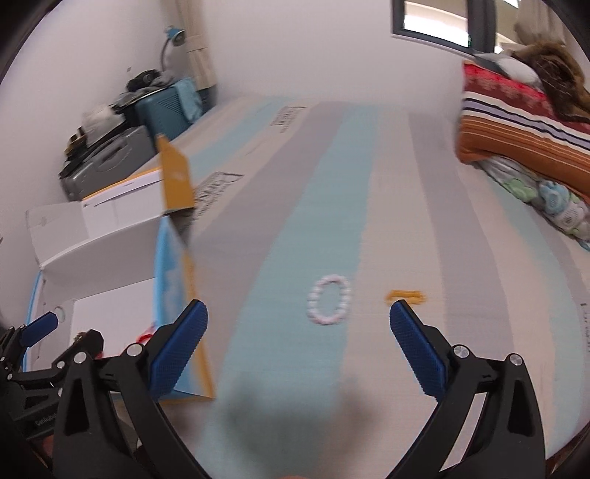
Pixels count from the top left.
| pixel 265,261 depth from viewpoint | 36.3 cm. |
| farthest of pixel 146,400 and pixel 356,327 | Pixel 356,327. |
| depth of pixel 355,113 | 85.8 cm. |
| depth reading for pixel 377,289 | 31.7 cm. |
